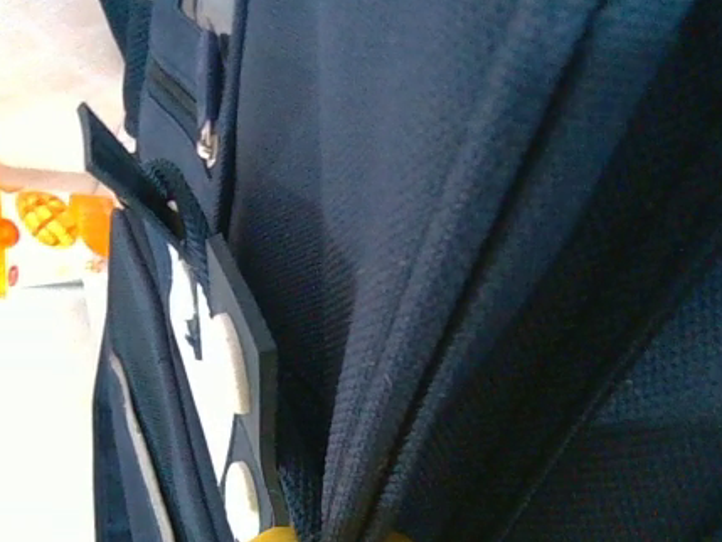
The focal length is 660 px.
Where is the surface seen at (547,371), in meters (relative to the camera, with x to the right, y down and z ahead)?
(0.023, 0.012, 0.082)

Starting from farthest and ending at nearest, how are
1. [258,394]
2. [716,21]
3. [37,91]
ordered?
[37,91] > [258,394] > [716,21]

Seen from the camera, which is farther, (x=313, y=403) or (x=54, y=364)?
(x=54, y=364)

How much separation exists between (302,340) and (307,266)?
1.3 centimetres

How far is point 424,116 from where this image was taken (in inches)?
2.86

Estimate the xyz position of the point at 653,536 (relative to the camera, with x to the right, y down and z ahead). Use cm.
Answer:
(3.4, 3.1, 7.7)

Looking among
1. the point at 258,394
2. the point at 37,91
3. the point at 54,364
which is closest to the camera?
the point at 258,394

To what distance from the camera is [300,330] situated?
11.3 centimetres

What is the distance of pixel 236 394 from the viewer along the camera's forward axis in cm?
9.9

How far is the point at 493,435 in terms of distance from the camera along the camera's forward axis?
8.5 centimetres

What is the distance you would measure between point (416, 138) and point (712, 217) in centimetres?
3.1

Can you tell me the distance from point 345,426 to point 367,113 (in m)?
0.041

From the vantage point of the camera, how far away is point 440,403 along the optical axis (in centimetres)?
7.3

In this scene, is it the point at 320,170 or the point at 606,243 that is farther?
the point at 320,170

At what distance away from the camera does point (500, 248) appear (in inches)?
2.69

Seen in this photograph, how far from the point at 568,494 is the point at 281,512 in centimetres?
4.0

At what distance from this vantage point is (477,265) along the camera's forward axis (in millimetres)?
69

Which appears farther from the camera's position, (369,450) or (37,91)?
(37,91)

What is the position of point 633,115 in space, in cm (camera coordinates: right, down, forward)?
(2.7, -1.5, 6.8)

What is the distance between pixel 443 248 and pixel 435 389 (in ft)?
0.052

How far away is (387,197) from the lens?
80mm

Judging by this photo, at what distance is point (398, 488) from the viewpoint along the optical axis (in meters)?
0.075
